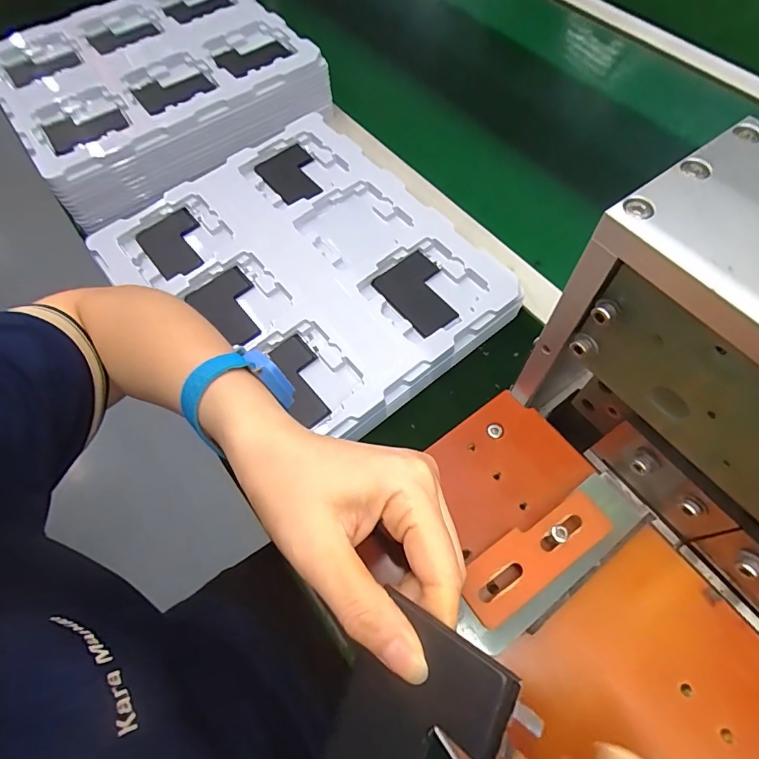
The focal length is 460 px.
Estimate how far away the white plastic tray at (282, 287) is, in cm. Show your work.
Opposite edges: (88, 238), (520, 306)
Real size ≈ 40.3 cm
Apparent size = √((520 - 88)² + (306 - 238)²) = 437 px
Distance = focal length × real size / apparent size = 460 × 40.3 / 437 = 42.4 cm
